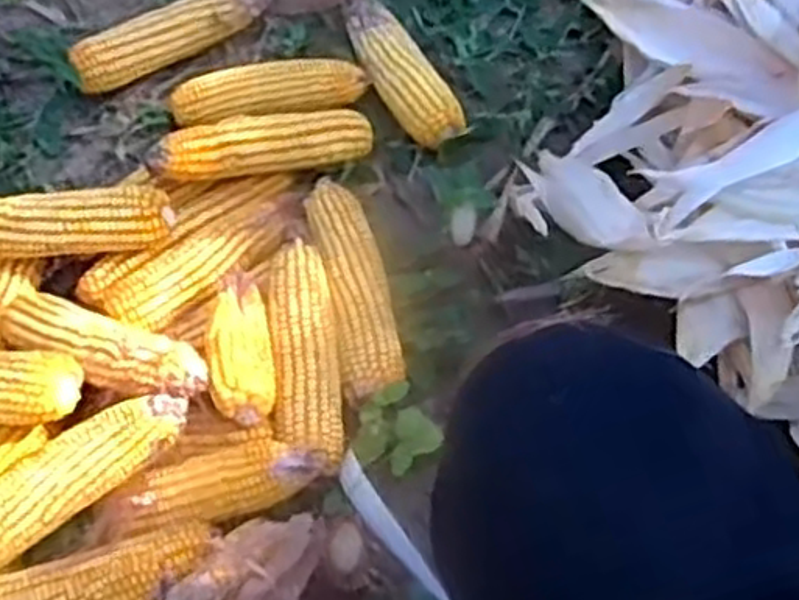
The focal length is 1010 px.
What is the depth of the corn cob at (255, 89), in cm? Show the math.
Endpoints: (168, 103), (367, 77)
True size: about 19.0 cm
Size in pixels = sqrt((367 - 168)^2 + (103 - 77)^2) = 201 px
Depth = focal length * true size / size in pixels = 1010 * 19.0 / 201 = 95.5 cm
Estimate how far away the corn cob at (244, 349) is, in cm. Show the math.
Endpoints: (230, 276), (248, 426)
True size: about 11.7 cm
Size in pixels = sqrt((248 - 230)^2 + (426 - 276)^2) = 151 px
Depth = focal length * true size / size in pixels = 1010 * 11.7 / 151 = 78.3 cm
